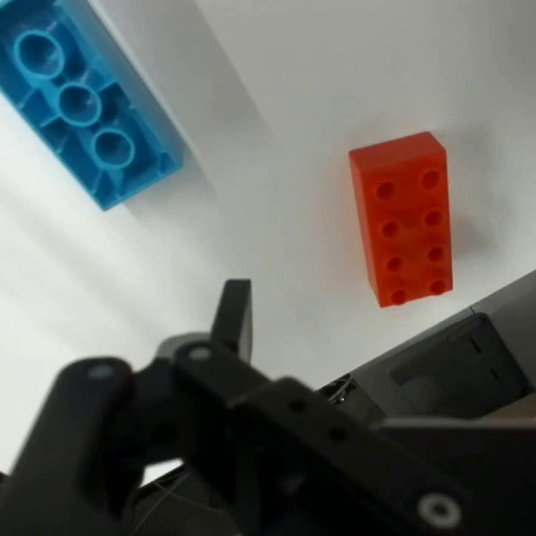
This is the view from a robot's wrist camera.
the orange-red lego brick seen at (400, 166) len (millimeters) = 63
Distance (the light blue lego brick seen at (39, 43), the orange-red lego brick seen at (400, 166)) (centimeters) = 12.1
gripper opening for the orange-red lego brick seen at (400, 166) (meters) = 0.033
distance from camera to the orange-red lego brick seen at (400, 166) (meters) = 0.192
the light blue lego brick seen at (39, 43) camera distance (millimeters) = 164
